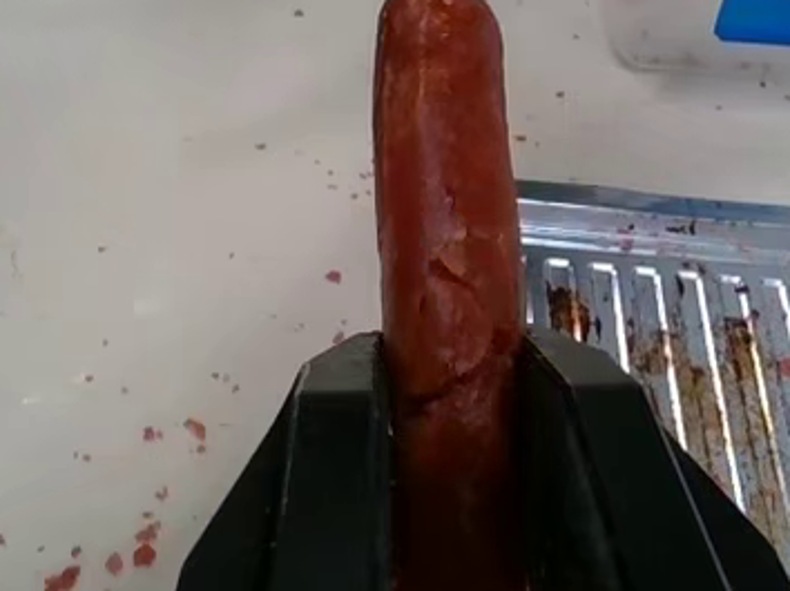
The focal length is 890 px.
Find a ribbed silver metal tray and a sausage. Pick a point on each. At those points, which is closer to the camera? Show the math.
Ribbed silver metal tray: pixel (768, 326), depth ~ 23.5 cm
Sausage: pixel (447, 206), depth ~ 9.2 cm
Comparison: 9.2 < 23.5
Closer: sausage
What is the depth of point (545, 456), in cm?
7.8
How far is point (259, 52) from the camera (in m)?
0.27
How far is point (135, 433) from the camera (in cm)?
20.1
